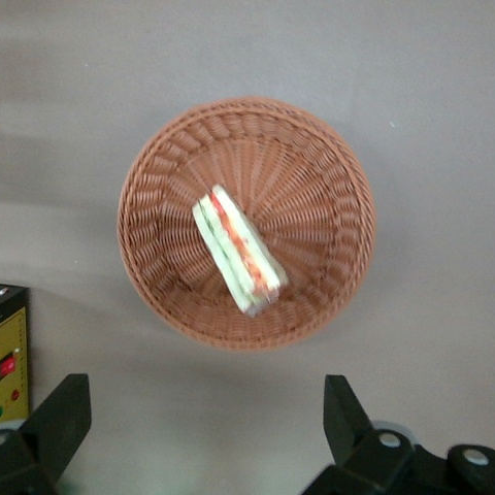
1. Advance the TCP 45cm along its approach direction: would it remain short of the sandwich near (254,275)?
no
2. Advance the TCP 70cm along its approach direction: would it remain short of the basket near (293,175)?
no
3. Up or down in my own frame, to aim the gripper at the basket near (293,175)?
up
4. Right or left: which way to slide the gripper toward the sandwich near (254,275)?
right
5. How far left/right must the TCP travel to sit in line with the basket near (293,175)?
7.8cm to the right
